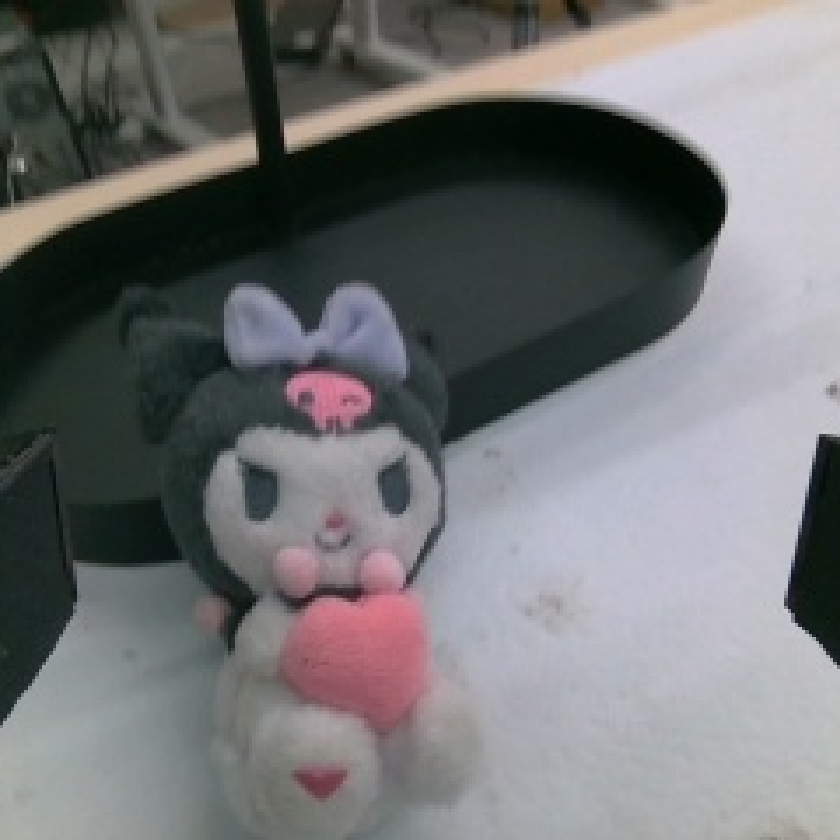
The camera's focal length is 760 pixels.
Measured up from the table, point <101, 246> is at 0.8in.
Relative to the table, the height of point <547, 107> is 1.1in.
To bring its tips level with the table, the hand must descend 3.7in.
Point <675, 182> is 0.6in above the table.
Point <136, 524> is 0.7in above the table.
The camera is 7.1in above the table.
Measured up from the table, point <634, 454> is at 0.0in.
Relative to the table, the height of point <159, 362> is 2.6in.
